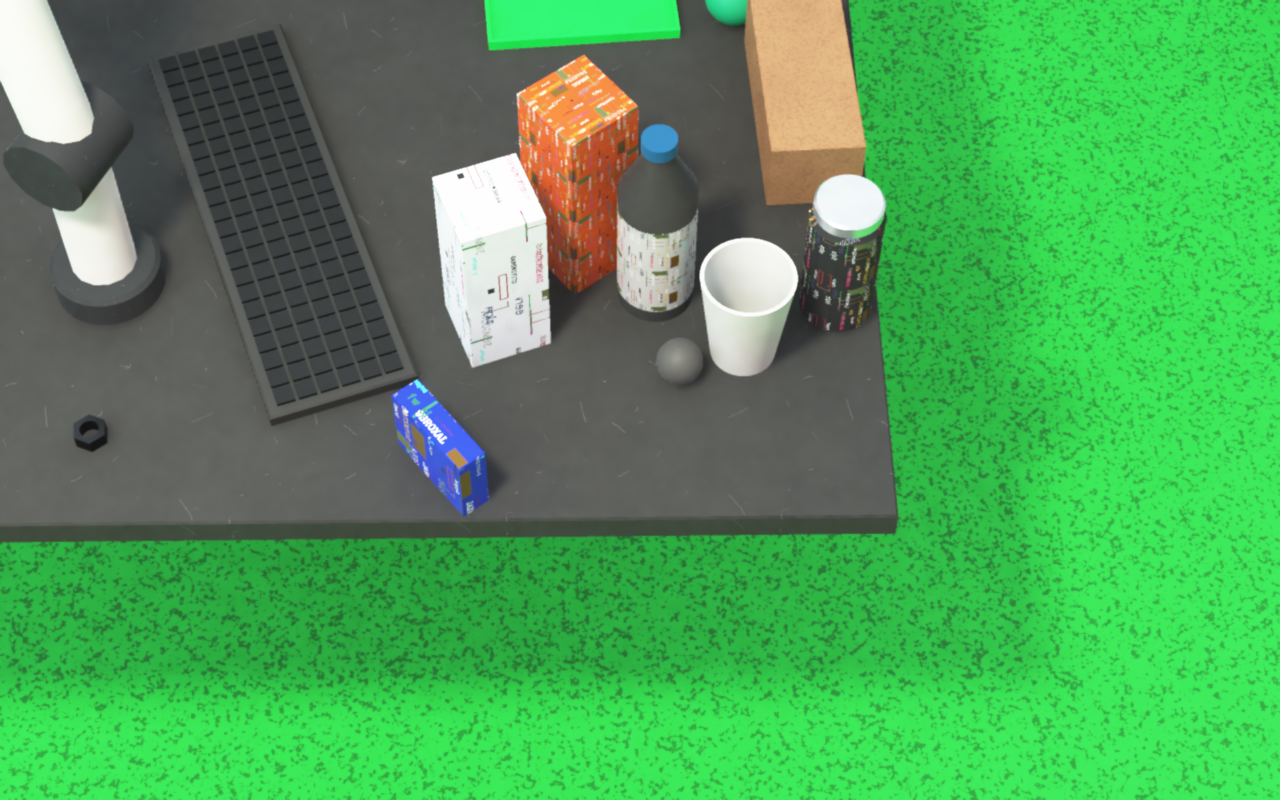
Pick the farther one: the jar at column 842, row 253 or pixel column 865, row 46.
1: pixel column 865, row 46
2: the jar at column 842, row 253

1

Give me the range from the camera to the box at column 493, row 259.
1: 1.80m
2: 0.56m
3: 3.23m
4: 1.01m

1

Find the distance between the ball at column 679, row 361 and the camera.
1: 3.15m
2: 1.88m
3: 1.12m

2

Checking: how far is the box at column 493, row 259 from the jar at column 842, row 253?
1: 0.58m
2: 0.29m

2

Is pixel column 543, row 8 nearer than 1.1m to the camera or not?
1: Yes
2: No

2

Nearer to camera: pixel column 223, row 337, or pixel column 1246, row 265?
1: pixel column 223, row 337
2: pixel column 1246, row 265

1

